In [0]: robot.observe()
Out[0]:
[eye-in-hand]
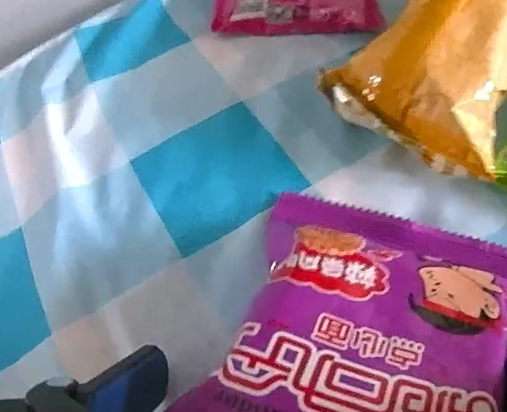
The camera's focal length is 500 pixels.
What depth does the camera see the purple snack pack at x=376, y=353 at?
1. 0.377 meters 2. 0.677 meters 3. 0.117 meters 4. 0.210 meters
3. 0.117 meters
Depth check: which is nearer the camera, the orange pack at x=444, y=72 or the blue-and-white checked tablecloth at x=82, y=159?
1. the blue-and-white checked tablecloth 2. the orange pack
2. the orange pack
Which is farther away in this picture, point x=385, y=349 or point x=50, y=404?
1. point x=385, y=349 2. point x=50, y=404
1. point x=385, y=349
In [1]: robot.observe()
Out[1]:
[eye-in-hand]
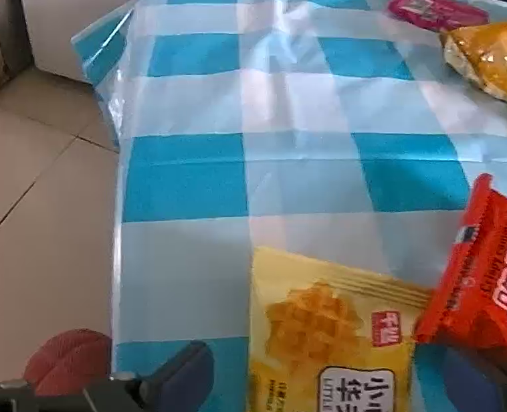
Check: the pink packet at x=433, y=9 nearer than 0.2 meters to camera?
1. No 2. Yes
1. No
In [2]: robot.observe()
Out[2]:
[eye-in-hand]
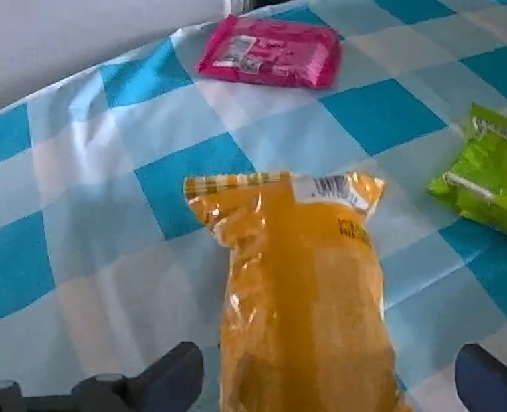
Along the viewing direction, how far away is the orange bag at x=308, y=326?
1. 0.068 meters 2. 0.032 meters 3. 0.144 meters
3. 0.144 meters
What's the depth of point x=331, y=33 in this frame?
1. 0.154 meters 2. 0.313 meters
2. 0.313 meters
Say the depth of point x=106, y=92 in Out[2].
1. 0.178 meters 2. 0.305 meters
2. 0.305 meters
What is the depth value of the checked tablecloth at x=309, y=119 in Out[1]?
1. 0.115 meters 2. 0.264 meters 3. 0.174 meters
2. 0.264 meters
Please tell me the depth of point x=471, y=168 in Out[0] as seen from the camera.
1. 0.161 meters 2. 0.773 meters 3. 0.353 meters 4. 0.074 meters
1. 0.161 meters
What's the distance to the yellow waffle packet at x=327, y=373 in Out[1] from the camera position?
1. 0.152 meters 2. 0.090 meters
1. 0.152 meters
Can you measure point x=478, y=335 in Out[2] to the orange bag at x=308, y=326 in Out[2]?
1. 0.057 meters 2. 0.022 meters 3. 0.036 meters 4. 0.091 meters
4. 0.091 meters
